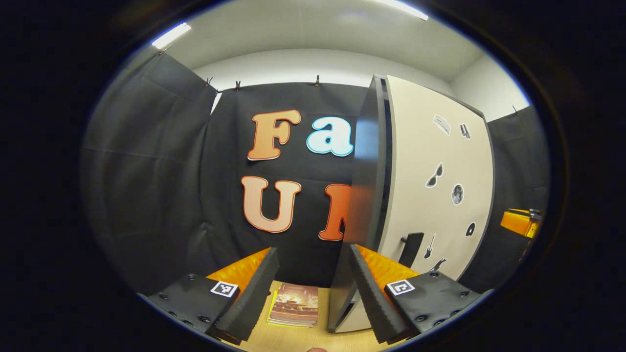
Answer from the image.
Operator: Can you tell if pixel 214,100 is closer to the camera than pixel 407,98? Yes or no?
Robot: no
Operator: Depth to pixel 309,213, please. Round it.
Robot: 69 centimeters
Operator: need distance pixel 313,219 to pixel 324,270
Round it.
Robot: 34 centimeters
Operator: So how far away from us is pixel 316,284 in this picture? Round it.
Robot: 71 centimeters
